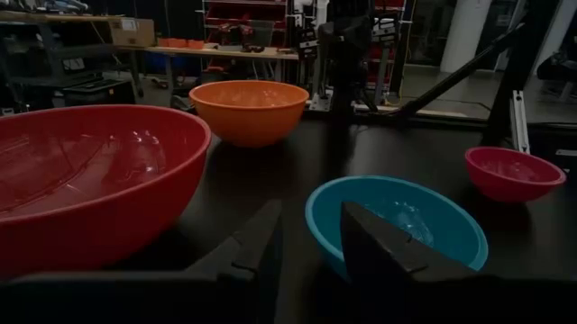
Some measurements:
The blue bowl @ x=407, y=203 sits 31.0 cm from the camera.
The horizontal offset in the image from the tool tip to the red bowl @ x=103, y=162 is 24.9 cm left.
Projected onto the approach axis, the distance from the fingertips to the red bowl @ x=103, y=162 comes to 24.9 cm.
The lateral shift required before the jaws line up with the blue bowl @ x=407, y=203 is 11.4 cm right.
